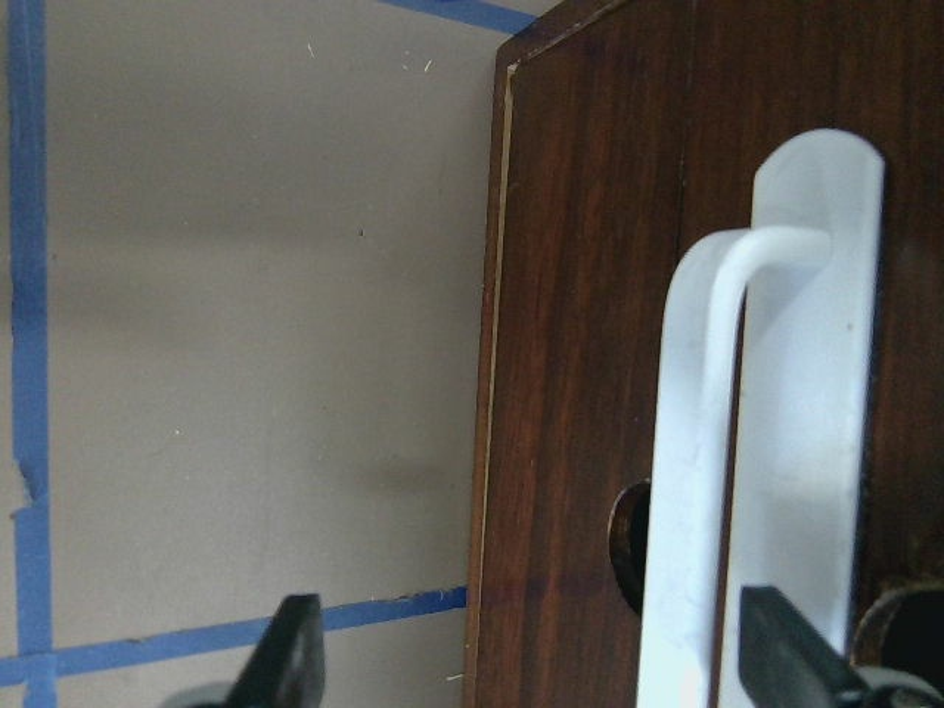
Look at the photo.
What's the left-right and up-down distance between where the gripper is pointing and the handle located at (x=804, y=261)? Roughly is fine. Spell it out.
Right five centimetres, up eight centimetres.
